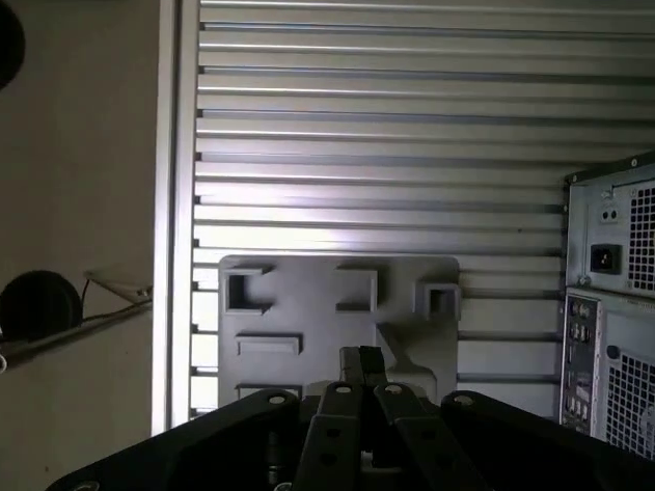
From the viewpoint of this photo, the surface at (194, 410) is 38 cm away.
The surface at (475, 256) is at a depth of 37 cm.
The scene depth at the surface at (413, 445) is 8 cm.
The distance from the camera to the surface at (304, 221) is 38 cm.
The distance separating the surface at (194, 410) and the surface at (475, 256) is roughly 30 cm.
The camera sees the surface at (324, 37) at a depth of 37 cm.
The surface at (508, 192) sits 37 cm from the camera.
The z-distance from the camera to the surface at (238, 409) is 10 cm.
